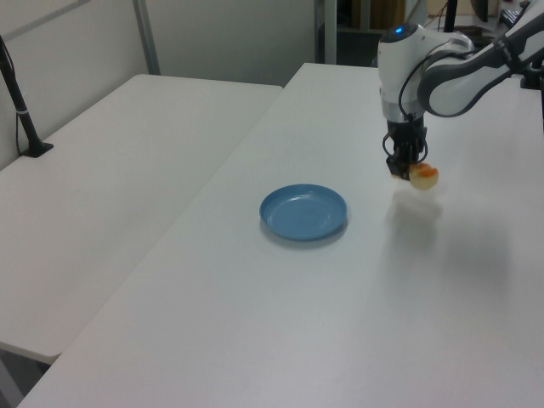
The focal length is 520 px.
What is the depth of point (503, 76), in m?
0.862
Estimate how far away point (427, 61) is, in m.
0.948
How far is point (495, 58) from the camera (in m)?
0.845
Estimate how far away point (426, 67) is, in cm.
93.7
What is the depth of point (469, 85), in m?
0.876
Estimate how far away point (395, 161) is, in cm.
110.6
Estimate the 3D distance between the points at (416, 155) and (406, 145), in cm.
6.7
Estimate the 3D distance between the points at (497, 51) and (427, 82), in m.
0.121
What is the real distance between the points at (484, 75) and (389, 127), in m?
0.259
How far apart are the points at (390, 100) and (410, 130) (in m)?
0.084
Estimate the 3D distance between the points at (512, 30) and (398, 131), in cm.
30.6
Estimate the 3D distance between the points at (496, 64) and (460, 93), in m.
0.071
